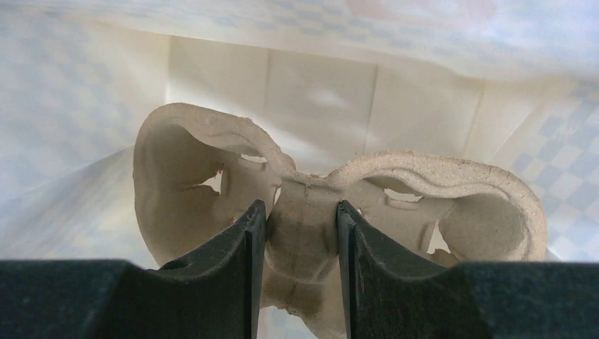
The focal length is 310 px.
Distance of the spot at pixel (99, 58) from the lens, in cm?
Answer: The depth is 27.5 cm.
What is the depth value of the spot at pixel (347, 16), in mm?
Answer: Roughly 254 mm.
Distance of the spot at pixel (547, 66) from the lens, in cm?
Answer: Looks like 25.7 cm.
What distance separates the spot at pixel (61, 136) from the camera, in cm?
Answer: Roughly 30.1 cm.
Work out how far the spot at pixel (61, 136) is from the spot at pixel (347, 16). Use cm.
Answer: Somewhere around 29.6 cm.
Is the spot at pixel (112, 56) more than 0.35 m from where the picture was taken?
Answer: no
